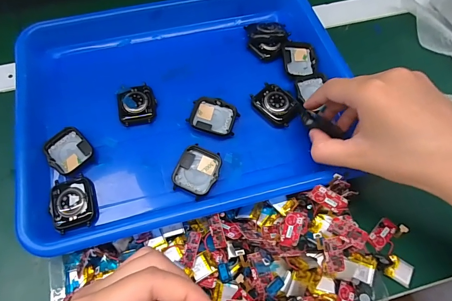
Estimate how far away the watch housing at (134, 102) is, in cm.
31.1
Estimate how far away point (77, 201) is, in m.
0.263
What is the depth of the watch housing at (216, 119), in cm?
30.7
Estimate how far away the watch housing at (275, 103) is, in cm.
31.3
